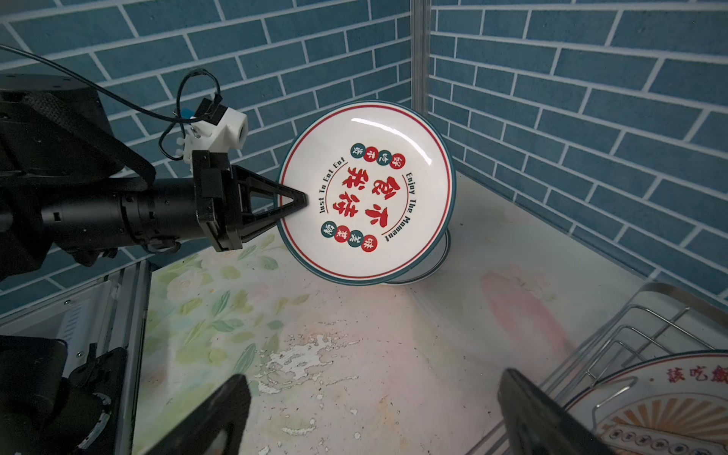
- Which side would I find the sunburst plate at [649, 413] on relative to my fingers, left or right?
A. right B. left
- A. right
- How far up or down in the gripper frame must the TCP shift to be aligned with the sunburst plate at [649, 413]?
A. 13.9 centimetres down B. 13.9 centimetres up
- A. 13.9 centimetres down
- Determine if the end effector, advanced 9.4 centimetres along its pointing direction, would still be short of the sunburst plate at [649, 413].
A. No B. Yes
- A. No
